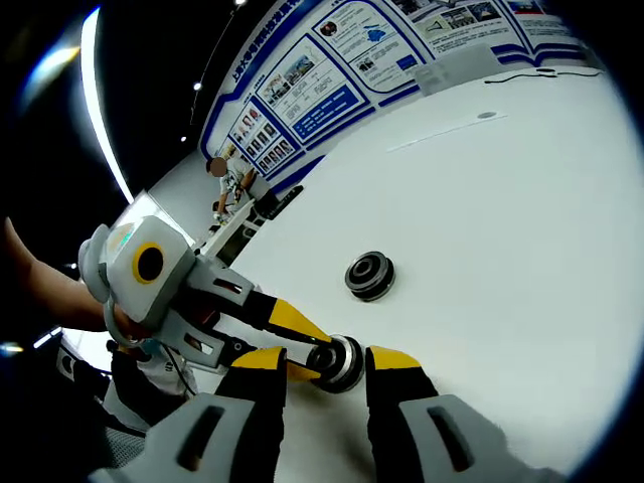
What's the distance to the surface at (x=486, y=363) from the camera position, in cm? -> Roughly 7.9 cm.
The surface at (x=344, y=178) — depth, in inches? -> Roughly 18.5 in.
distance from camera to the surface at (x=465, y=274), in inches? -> Roughly 5.1 in.
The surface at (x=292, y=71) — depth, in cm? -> Roughly 178.4 cm.
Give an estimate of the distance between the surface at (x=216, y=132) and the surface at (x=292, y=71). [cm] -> Roughly 220.4 cm.
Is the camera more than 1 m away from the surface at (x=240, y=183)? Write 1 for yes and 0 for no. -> 1
